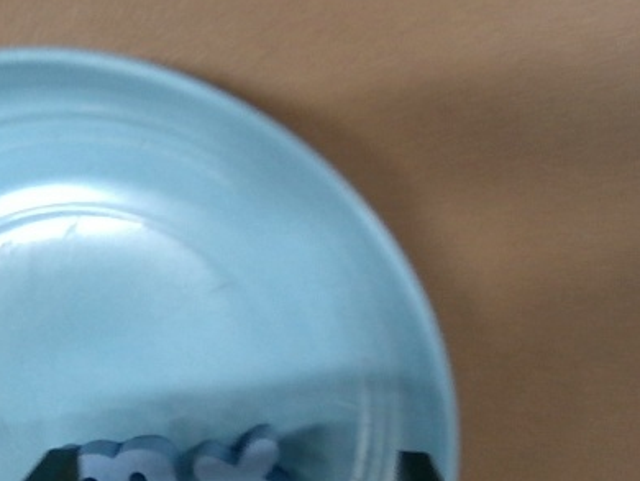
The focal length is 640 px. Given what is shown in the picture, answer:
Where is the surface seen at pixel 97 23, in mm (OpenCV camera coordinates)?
(-59, -57, 165)

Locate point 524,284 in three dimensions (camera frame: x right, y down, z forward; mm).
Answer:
(56, 12, 178)

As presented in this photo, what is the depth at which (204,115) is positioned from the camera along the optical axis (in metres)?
0.15

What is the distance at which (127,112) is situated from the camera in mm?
155

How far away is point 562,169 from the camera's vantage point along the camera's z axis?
0.567 ft

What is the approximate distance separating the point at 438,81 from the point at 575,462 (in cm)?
11.6

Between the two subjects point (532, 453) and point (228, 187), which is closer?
point (228, 187)

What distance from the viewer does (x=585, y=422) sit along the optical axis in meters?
0.18

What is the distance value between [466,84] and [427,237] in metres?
0.04

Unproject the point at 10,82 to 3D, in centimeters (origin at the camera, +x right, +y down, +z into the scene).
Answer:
(-7.4, -3.8, 14.7)

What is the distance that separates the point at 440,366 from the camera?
0.500 ft

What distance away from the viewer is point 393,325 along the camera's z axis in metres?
0.16

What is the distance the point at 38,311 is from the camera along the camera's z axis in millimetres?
174

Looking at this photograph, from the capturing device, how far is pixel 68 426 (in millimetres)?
180

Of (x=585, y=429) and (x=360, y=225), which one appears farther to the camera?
(x=585, y=429)

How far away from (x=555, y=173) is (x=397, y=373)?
0.07 metres

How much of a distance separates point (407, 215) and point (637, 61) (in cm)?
7.0

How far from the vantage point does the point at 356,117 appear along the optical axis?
0.17 m

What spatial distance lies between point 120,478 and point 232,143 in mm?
99

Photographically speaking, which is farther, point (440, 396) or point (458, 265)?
point (458, 265)

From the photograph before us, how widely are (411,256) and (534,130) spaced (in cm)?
4.6
